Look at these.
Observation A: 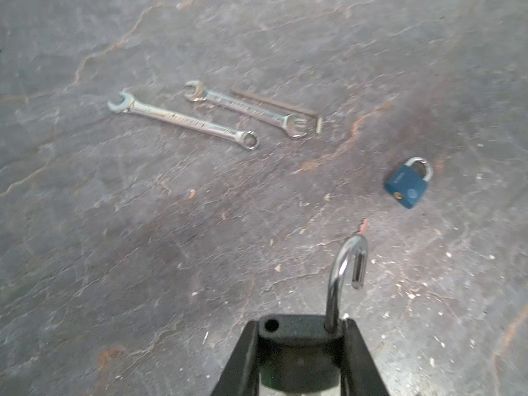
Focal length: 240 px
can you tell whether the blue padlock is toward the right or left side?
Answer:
right
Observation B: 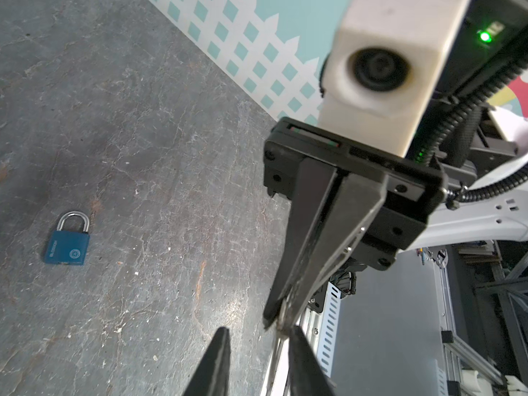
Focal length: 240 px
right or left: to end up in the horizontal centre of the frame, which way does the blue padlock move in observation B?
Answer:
right
